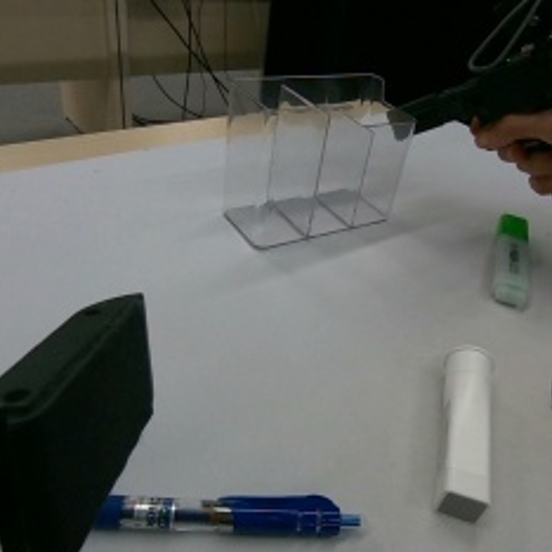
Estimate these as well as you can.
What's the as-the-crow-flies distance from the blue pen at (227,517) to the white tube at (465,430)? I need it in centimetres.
Straight line: 11.2 centimetres.

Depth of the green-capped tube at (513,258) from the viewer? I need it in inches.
The green-capped tube at (513,258) sits about 15.0 inches away.

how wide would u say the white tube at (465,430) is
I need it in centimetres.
2.0 centimetres or so.

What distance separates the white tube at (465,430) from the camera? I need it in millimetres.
About 235 millimetres.

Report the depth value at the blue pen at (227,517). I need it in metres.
It's roughly 0.199 metres from the lens.

